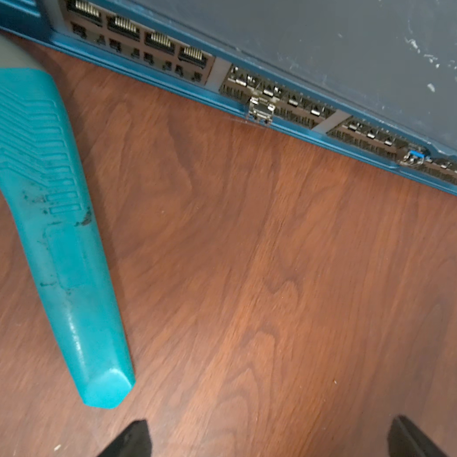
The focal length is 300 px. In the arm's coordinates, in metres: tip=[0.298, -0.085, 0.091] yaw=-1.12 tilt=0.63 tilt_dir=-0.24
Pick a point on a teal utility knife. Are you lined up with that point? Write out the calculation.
Teal utility knife: pixel (8, 94)
Spot straight below the gripper: (214, 357)
Error right in the picture ~ -0.085 m
Error up in the picture ~ 0.111 m
Picture right, in the arm's axes = (cos(yaw), sin(yaw)) = (cos(-1.12), sin(-1.12)) = (0.436, -0.900)
Picture up, in the arm's axes = (-sin(yaw), cos(yaw)) = (0.900, 0.436)
Move = error right * picture right + error up * picture up = -0.085 * (0.436, -0.900) + 0.111 * (0.900, 0.436) = (0.063, 0.125) m
Goal = tip + move = (0.298, -0.085) + (0.063, 0.125) = (0.361, 0.040) m
Length of the move = sqrt(0.063**2 + 0.125**2) = 0.140 m
Lined up (within 0.02 m)? 0.140 >= 0.02, so no
